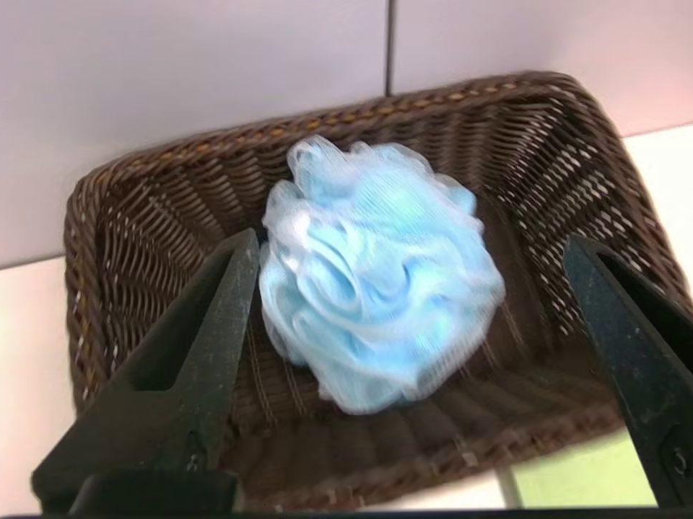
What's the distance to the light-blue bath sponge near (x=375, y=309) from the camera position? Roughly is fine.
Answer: 22 centimetres.
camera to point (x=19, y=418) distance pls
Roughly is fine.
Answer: 33 centimetres.
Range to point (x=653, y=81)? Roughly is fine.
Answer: 31 centimetres.
